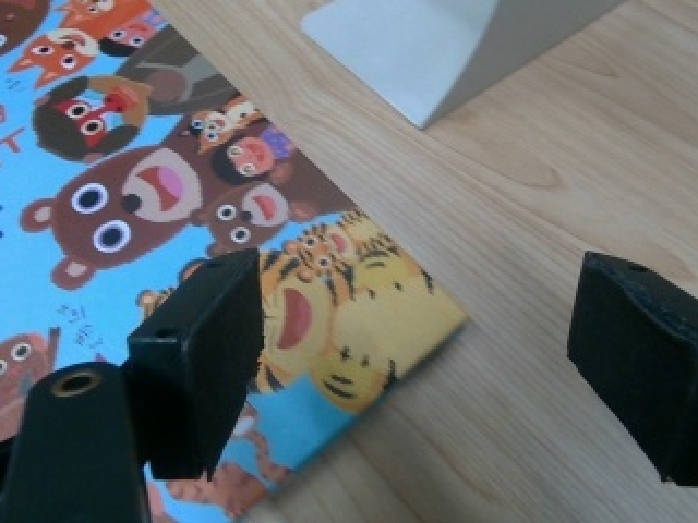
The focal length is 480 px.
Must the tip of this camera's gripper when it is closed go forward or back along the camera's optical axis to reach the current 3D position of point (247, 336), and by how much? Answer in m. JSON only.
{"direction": "back", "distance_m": 0.023}

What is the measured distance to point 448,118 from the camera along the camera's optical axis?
18.0 cm

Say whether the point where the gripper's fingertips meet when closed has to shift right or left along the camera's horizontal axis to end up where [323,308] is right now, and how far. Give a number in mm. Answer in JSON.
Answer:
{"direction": "left", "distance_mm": 21}

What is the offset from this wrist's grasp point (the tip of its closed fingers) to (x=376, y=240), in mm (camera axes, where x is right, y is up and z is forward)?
(-5, 13, 32)

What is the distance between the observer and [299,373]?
0.414 ft

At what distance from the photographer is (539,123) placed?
0.582 feet

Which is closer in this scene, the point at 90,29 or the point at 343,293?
the point at 343,293

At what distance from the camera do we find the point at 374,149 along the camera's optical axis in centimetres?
17.5

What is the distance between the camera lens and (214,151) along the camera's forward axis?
6.48 inches

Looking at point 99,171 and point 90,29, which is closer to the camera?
point 99,171

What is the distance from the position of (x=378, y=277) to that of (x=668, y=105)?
0.140 metres

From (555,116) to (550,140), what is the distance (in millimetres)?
13

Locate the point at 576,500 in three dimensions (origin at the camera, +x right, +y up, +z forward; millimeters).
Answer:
(58, -61, 118)

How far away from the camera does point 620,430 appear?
0.125 m

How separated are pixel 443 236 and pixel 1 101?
0.559ft

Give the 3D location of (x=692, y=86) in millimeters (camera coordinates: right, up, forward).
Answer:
(139, 71, 184)

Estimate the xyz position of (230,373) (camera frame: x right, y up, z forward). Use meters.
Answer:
(-0.020, -0.019, 0.080)

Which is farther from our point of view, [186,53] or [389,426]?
[186,53]

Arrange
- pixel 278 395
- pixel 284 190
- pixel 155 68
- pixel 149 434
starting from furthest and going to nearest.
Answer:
pixel 155 68 → pixel 284 190 → pixel 278 395 → pixel 149 434

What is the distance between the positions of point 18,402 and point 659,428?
0.480 ft

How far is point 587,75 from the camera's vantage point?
0.619 ft

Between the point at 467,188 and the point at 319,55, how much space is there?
0.291 ft

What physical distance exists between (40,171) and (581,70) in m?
0.207

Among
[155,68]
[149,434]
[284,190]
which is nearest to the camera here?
[149,434]

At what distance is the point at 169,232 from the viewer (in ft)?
0.490

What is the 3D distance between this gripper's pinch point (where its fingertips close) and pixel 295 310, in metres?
0.038

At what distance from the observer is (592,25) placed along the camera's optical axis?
8.00 inches
